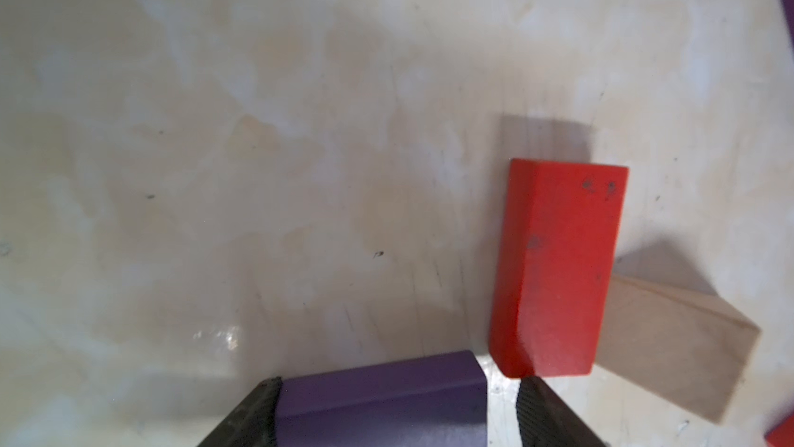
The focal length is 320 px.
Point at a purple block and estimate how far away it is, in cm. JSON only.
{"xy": [385, 425], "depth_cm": 8.8}
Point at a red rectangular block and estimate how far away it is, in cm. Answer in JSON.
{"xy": [564, 199], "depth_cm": 8.4}
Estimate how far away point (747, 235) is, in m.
0.115
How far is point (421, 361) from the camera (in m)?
0.100
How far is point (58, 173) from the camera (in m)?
0.077
